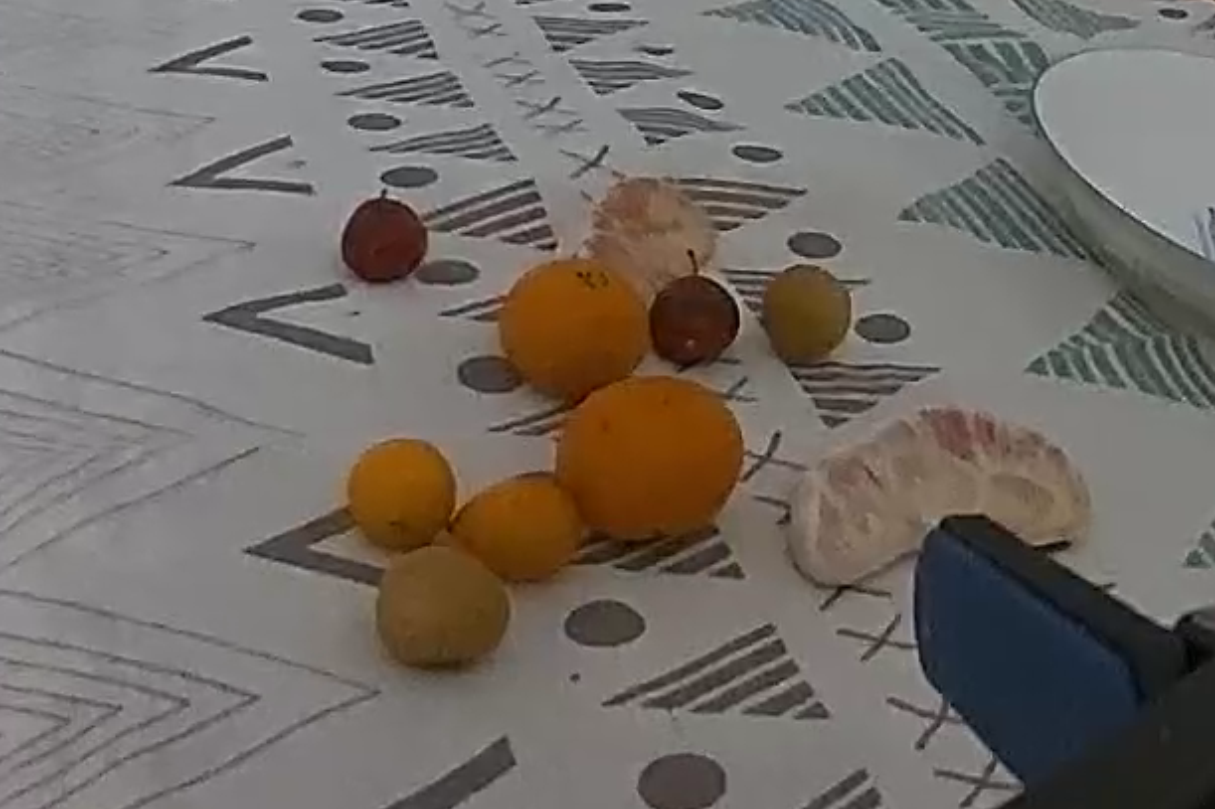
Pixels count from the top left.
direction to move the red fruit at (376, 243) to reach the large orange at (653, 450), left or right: right
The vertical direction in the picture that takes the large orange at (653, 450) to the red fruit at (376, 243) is up.
